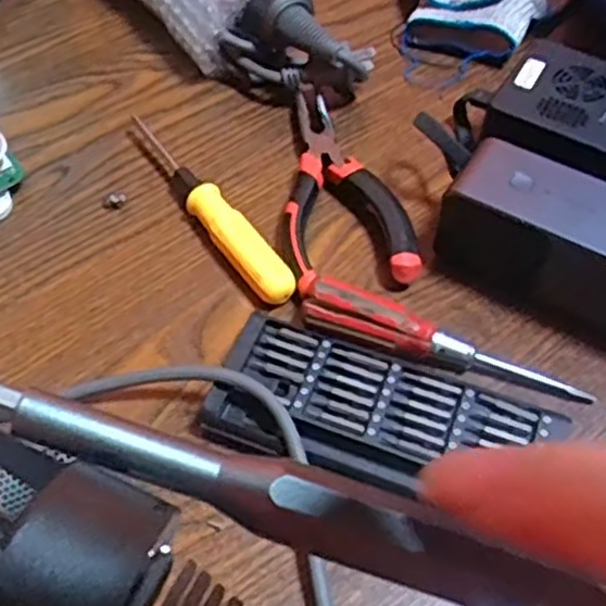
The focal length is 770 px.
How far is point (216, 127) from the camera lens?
0.48 metres

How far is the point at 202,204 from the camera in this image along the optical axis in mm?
414

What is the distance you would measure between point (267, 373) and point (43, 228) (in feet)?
0.53

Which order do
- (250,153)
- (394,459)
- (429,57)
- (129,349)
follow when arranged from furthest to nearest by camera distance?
(429,57) → (250,153) → (129,349) → (394,459)

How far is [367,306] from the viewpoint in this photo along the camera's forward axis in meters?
0.37

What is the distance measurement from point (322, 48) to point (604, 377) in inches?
9.62

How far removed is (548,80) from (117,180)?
25.3cm

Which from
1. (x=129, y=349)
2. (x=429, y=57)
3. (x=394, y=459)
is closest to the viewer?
(x=394, y=459)

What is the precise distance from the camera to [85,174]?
1.477ft

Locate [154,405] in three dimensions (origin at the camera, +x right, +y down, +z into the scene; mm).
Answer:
(-71, 49, 367)

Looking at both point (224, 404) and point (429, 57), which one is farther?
point (429, 57)

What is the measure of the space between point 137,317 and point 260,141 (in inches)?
5.65

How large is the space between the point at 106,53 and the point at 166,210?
153 millimetres

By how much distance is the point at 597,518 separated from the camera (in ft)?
0.27

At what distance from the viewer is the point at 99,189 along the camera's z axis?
44.3 cm

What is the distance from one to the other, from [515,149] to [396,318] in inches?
4.21

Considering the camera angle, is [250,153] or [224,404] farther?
[250,153]

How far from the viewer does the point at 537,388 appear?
0.37 meters

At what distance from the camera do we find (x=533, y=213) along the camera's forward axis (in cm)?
36.4

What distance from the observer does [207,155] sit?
458 millimetres

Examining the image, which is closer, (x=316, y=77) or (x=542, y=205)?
(x=542, y=205)

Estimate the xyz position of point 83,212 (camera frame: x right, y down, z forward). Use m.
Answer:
(-0.124, -0.051, 0.433)

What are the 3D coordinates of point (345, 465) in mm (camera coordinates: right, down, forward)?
(19, 71, 337)
